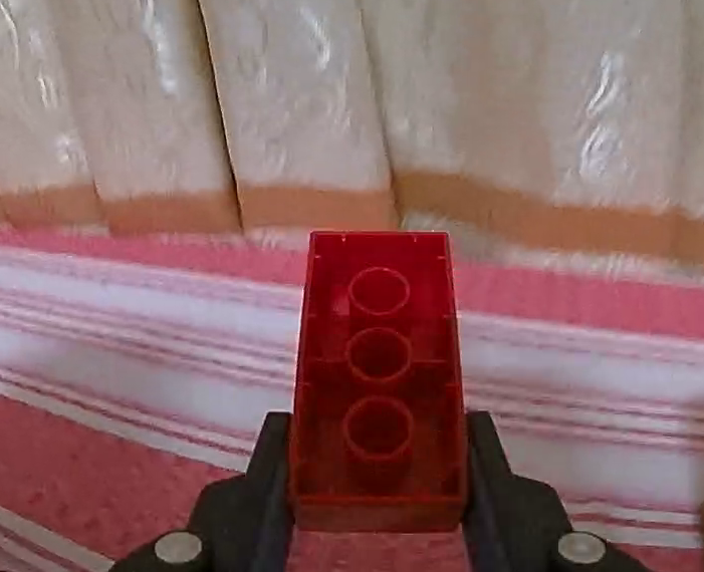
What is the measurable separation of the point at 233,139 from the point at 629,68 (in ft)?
0.673

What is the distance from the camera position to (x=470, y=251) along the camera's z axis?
0.352 m

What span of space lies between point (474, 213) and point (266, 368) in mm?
150

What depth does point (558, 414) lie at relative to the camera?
9.08 inches

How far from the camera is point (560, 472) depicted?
0.205 m

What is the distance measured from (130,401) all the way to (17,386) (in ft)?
0.205

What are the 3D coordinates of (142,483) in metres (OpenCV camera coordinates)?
(-0.077, 0.073, 0.210)

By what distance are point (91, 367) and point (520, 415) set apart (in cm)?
19.0

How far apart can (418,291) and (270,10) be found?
0.655ft

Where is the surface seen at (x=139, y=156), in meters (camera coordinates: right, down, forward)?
(-0.125, -0.076, 0.342)

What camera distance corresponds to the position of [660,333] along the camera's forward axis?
270 millimetres

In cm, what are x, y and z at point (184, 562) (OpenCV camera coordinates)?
(-2.2, 3.7, 7.4)

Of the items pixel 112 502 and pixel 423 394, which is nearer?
pixel 423 394

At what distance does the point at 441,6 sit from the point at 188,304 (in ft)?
0.651

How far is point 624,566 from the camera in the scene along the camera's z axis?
0.070m

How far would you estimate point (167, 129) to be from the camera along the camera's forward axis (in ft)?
1.076

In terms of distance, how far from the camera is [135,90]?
0.317 metres

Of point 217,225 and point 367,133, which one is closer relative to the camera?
point 367,133

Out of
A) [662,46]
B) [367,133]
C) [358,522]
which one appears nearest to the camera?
[358,522]

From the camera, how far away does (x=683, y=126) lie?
0.895 ft

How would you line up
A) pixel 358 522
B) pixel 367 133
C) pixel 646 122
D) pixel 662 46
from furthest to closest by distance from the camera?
pixel 367 133 → pixel 646 122 → pixel 662 46 → pixel 358 522

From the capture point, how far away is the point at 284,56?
11.15 inches

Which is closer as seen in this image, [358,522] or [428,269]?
[358,522]
